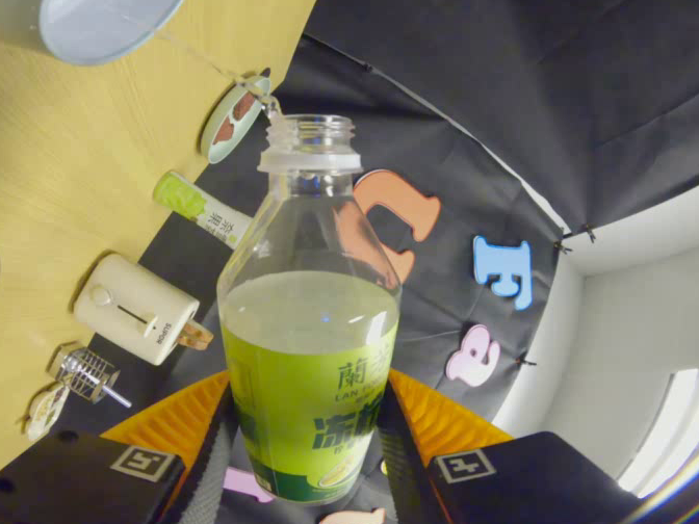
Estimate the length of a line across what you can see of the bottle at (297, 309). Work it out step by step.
Physical size: about 5.6 cm
Endpoints: (219, 309), (398, 309)
Size in pixels = 398 - 219 = 179 px
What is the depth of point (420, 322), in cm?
86.4
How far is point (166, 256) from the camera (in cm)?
75.6
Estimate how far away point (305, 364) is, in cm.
9.2
